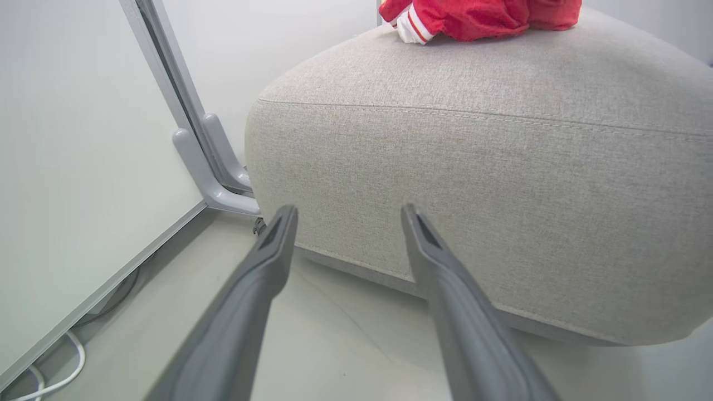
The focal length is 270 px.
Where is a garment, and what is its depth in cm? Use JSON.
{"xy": [471, 20], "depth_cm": 28.6}
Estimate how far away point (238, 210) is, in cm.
59.4
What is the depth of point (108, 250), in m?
0.444
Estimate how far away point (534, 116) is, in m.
0.218
